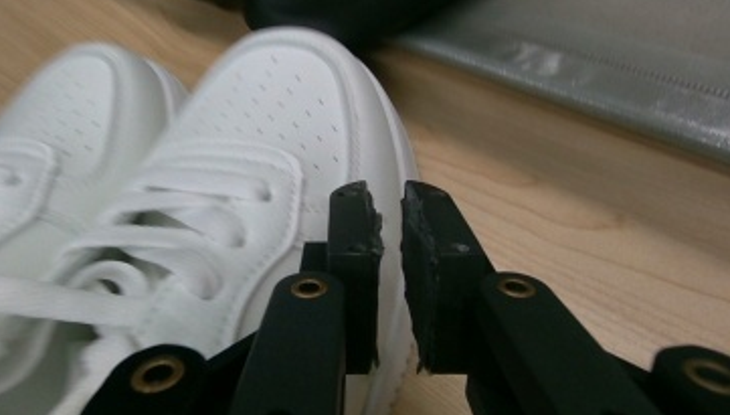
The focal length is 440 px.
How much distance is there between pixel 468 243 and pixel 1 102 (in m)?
0.343

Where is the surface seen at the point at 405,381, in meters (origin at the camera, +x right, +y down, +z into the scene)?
(0.014, 0.061, 0.156)

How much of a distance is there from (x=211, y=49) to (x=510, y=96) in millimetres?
176

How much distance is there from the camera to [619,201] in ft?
0.554

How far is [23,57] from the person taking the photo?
11.89 inches

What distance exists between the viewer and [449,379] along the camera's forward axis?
15.4 cm

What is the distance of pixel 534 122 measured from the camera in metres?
0.192

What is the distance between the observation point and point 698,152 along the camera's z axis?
168 mm

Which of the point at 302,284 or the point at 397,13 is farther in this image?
the point at 397,13

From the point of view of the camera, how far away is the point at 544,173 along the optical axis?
0.591ft

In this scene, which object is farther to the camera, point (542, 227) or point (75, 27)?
point (75, 27)

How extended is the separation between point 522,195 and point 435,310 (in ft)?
0.376

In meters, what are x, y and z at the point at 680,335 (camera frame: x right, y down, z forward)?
(0.102, 0.041, 0.146)

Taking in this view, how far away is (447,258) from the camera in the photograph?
0.252ft

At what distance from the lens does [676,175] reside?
169 millimetres

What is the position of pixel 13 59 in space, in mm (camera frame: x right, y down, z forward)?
(-254, -107, 304)

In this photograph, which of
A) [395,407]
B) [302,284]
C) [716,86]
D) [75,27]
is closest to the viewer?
[302,284]

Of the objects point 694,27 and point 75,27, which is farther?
point 75,27

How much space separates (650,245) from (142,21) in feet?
1.044

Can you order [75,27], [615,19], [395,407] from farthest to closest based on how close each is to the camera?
1. [75,27]
2. [615,19]
3. [395,407]

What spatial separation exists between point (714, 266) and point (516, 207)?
0.217ft

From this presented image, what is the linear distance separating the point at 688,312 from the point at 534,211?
58 mm

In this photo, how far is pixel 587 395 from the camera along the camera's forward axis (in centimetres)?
5.3
